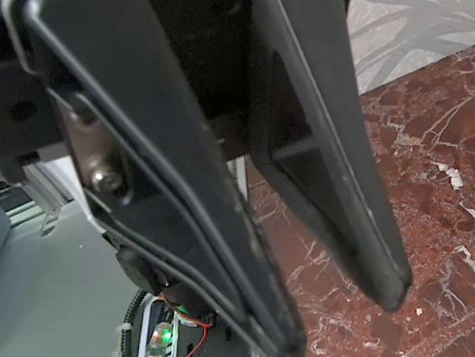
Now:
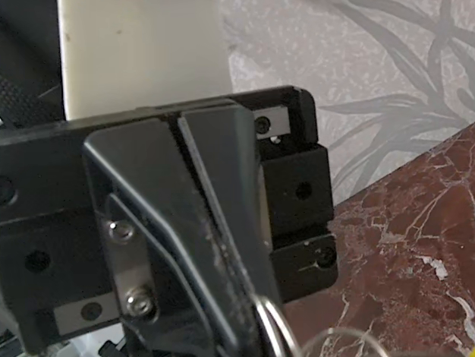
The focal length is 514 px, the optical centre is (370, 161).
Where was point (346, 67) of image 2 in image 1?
out of view
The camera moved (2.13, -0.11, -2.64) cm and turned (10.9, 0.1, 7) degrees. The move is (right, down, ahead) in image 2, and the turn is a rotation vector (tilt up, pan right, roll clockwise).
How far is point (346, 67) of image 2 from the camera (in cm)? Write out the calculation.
Match in image 1: out of view, so can't triangulate
Depth by eye ≈ 77.0 cm
